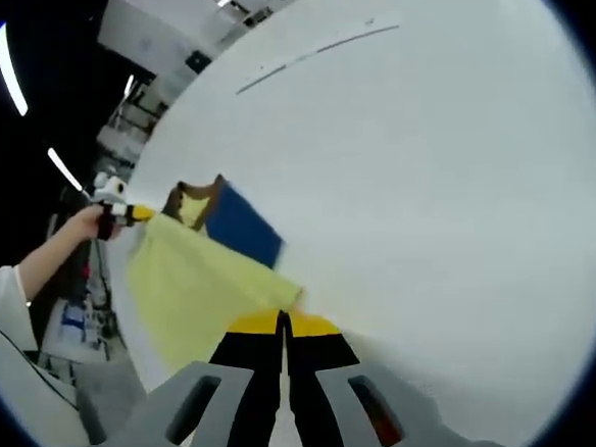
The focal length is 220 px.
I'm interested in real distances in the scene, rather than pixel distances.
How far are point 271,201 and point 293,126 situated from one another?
7.9 centimetres

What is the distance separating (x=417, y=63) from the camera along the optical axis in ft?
0.403

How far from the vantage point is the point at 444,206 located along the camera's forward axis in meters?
0.093

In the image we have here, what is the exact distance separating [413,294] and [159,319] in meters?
0.274

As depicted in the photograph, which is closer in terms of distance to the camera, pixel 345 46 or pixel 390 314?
pixel 390 314

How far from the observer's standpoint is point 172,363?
17.5 centimetres

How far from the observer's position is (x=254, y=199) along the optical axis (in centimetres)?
18.8

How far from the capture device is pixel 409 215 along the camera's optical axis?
104mm

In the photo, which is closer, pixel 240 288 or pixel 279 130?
pixel 240 288

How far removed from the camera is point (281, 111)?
21.4cm

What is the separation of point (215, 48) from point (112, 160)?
4.942 metres

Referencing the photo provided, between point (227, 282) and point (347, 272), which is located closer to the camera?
point (347, 272)

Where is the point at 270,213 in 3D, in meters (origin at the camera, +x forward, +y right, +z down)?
(0.169, -0.021, -0.008)

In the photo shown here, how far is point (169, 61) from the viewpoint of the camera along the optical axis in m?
1.912

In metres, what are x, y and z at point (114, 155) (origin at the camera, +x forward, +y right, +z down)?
(4.317, -5.197, -1.917)

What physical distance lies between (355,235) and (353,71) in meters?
0.158

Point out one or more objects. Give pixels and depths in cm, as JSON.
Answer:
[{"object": "garment", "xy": [191, 288], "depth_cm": 19.0}, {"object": "blue template", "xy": [245, 232], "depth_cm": 17.1}]

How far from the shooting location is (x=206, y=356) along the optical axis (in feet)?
0.491
